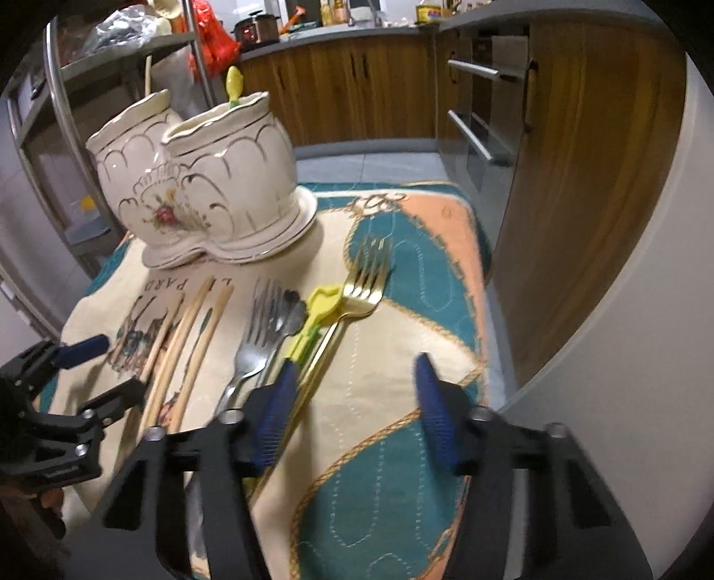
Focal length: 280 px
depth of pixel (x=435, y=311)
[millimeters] 159 mm
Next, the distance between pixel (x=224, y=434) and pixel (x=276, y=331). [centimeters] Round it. 10 cm
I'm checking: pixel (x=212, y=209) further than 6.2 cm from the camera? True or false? true
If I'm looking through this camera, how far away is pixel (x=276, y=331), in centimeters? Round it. 16 cm
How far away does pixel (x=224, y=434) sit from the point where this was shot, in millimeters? 66 mm
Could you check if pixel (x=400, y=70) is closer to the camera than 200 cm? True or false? true
